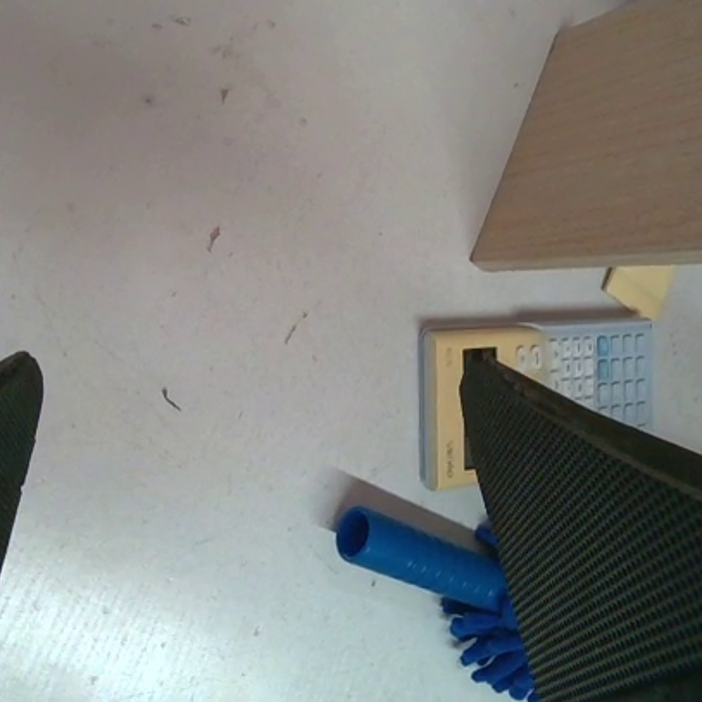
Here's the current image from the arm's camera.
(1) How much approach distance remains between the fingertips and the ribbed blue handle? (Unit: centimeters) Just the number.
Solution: 1.9
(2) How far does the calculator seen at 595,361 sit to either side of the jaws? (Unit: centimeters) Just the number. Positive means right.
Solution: +18.7
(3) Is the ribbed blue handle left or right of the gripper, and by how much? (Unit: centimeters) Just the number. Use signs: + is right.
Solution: +5.6
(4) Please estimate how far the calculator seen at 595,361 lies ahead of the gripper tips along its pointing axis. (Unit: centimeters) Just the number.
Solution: 12.2
